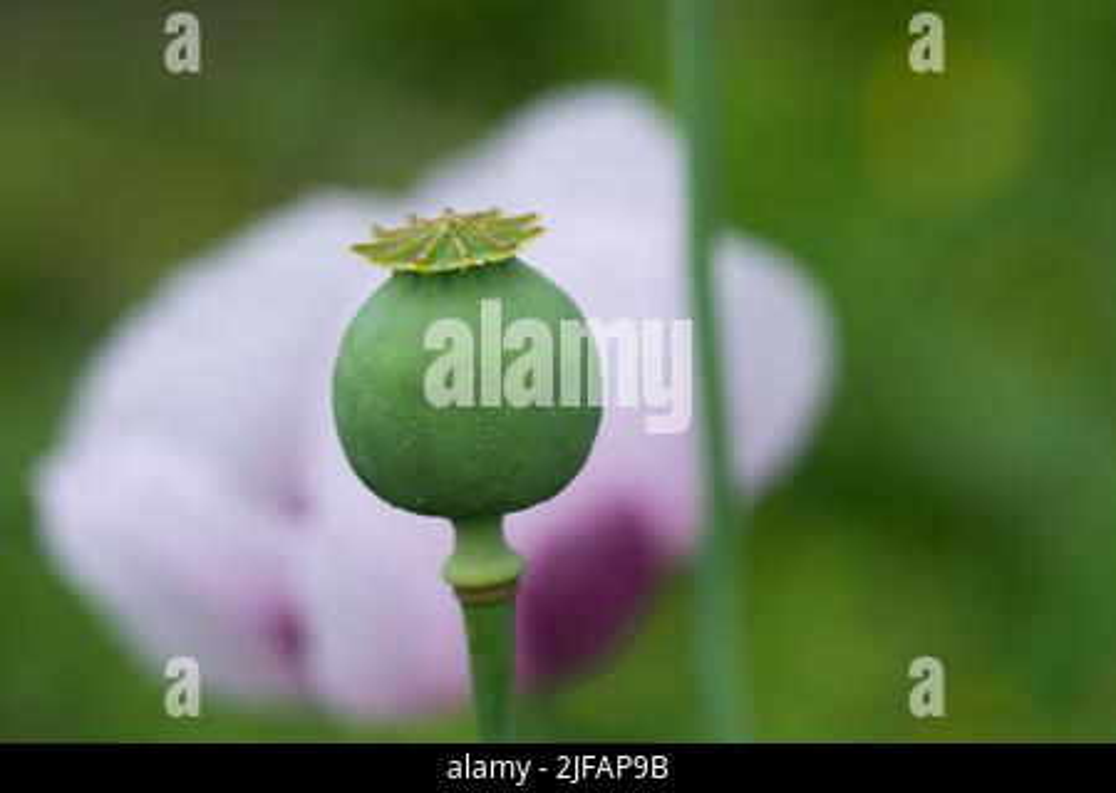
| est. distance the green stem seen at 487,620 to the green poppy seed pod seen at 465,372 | 5.0 centimeters |
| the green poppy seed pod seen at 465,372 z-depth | 48.2 centimeters |
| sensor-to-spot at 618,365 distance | 59.2 centimeters |
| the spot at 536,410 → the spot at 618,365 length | 10.9 centimeters |
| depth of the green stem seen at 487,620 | 51.5 centimeters |
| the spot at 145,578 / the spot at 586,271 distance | 12.4 centimeters |
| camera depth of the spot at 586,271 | 73.2 centimeters |
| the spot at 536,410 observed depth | 48.4 centimeters |
